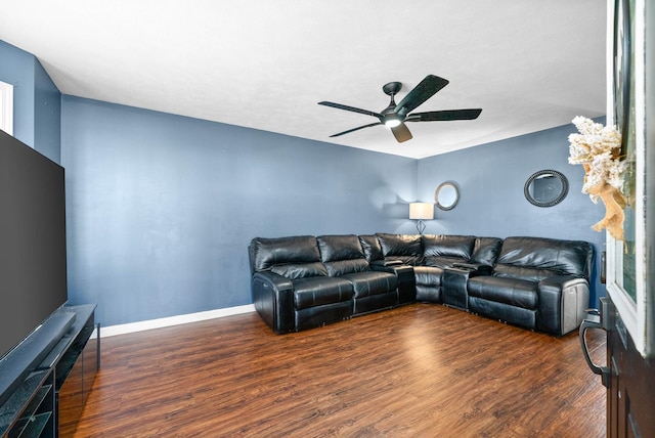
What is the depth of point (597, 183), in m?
0.730
